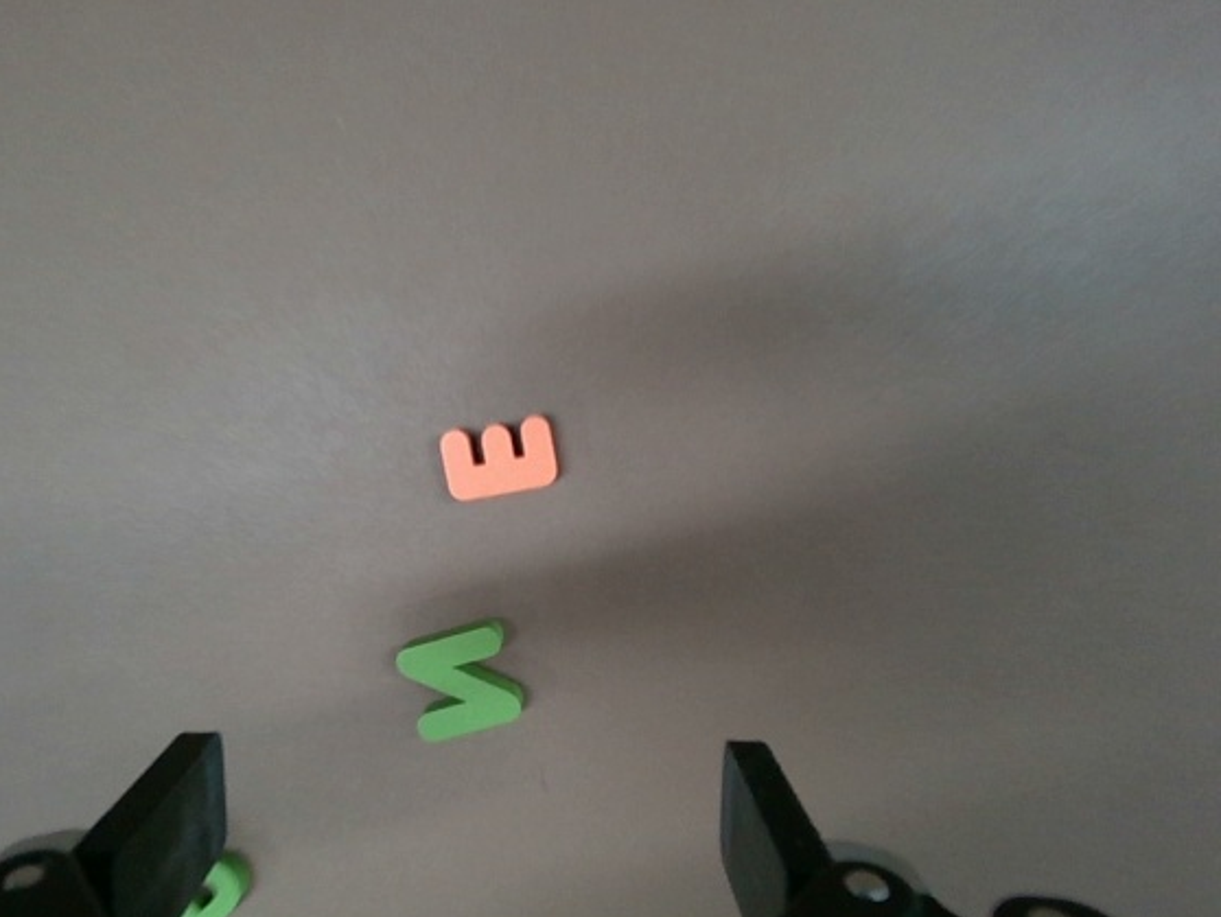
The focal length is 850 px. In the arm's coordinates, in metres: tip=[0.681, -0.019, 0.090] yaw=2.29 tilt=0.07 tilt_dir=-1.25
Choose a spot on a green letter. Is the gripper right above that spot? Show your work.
Green letter: pixel (460, 681)
Going straight down, the gripper lands at: (513, 648)
Error right in the image ≈ -0.015 m
Error up in the image ≈ -0.008 m
Image right, in the arm's axes = (cos(yaw), sin(yaw)) = (cos(2.29), sin(2.29)) = (-0.659, 0.752)
Image up, in the arm's axes = (-sin(yaw), cos(yaw)) = (-0.752, -0.659)
Move = error right · image right + error up · image up = -0.015 · (-0.659, 0.752) + (-0.008) · (-0.752, -0.659) = (0.016, -0.006) m
Goal = tip + move = (0.681, -0.019) + (0.016, -0.006) = (0.697, -0.025) m
Length of the move = √(0.016² + (-0.006)²) = 0.017 m
Lined up (within 0.02 m)? 0.017 < 0.02, so yes
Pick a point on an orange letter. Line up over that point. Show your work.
Orange letter: pixel (499, 456)
Going straight down, the gripper lands at: (513, 648)
Error right in the image ≈ -0.002 m
Error up in the image ≈ 0.059 m
Image right, in the arm's axes = (cos(yaw), sin(yaw)) = (cos(2.29), sin(2.29)) = (-0.659, 0.752)
Image up, in the arm's axes = (-sin(yaw), cos(yaw)) = (-0.752, -0.659)
Move = error right · image right + error up · image up = -0.002 · (-0.659, 0.752) + 0.059 · (-0.752, -0.659) = (-0.043, -0.040) m
Goal = tip + move = (0.681, -0.019) + (-0.043, -0.040) = (0.638, -0.059) m
Length of the move = √((-0.043)² + (-0.040)²) = 0.059 m
Lined up before the move (within 0.02 m)? 0.059 ≥ 0.02, so no
